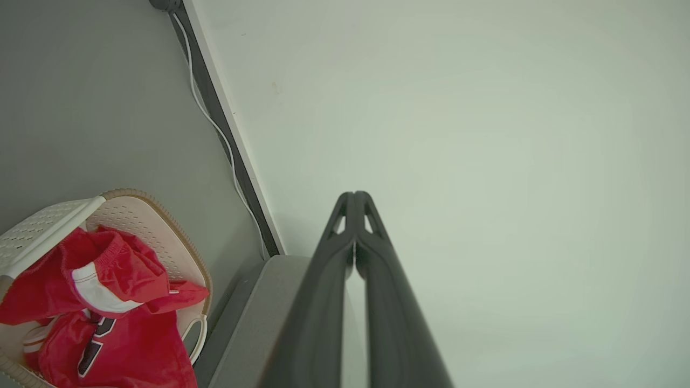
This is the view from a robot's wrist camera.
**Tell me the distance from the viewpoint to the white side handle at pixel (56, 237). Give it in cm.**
Approx. 21.4 centimetres.

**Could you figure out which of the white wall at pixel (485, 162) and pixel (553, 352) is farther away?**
Pixel (553, 352).

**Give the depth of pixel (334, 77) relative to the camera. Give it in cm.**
Approx. 55.7 centimetres.

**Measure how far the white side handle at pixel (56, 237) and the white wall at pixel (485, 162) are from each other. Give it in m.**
Approx. 0.716 metres.

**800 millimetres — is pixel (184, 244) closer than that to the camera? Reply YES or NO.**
YES.

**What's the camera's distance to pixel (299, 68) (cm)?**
Approx. 55.5 centimetres.

